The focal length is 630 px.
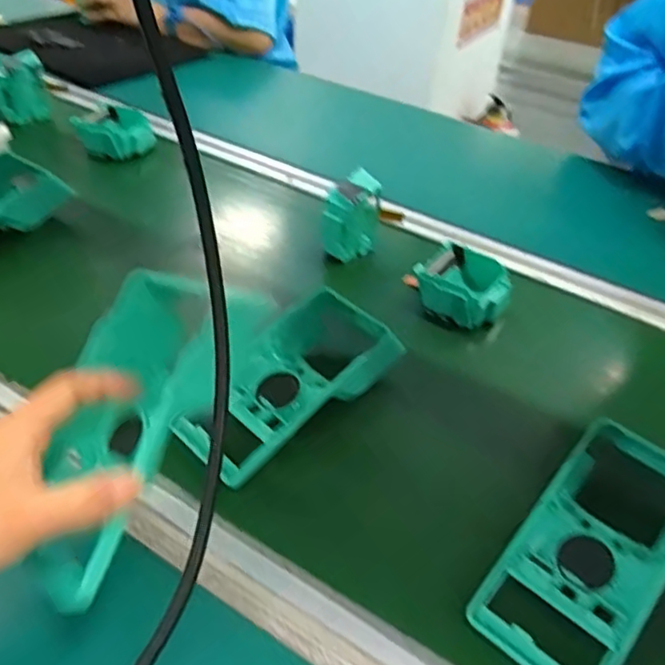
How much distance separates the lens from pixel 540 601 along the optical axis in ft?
1.252

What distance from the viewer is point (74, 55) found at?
107.5 cm

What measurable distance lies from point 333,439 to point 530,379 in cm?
19.8

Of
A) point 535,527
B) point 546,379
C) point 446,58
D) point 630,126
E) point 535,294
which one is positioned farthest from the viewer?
point 446,58

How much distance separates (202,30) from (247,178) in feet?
1.491

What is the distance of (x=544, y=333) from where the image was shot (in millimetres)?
602

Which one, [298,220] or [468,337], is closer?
[468,337]

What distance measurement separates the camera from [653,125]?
77.6 centimetres

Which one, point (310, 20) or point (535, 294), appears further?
point (310, 20)

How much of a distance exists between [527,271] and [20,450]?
518 millimetres

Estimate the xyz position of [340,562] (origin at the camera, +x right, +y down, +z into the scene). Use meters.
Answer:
(0.006, 0.160, 0.439)

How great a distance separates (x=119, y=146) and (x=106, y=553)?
24.18 inches

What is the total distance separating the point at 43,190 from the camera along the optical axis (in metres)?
0.638

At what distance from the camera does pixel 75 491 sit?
0.294 m

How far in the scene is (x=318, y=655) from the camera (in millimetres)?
359

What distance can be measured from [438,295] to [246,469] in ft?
0.833

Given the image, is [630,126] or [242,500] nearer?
[242,500]

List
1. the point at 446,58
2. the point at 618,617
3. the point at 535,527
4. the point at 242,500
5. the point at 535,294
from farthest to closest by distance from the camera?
the point at 446,58, the point at 535,294, the point at 242,500, the point at 535,527, the point at 618,617

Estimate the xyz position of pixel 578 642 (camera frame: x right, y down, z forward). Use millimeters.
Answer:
(142, 179, 365)

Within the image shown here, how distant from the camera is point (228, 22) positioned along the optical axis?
1059mm

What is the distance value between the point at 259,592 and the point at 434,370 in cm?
23.3

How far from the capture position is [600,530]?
0.429 metres

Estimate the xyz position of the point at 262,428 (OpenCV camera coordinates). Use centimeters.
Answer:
(-5.1, 7.0, 45.7)
